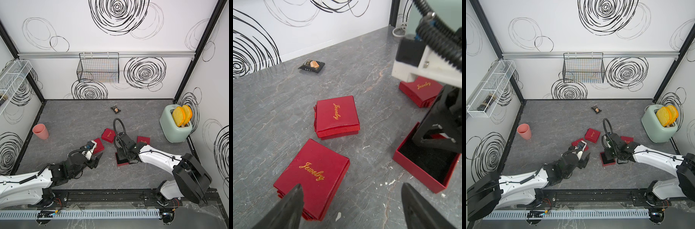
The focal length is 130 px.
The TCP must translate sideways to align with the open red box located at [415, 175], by 10.7 cm to the right.
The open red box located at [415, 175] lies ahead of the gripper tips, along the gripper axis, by 8.7 cm.
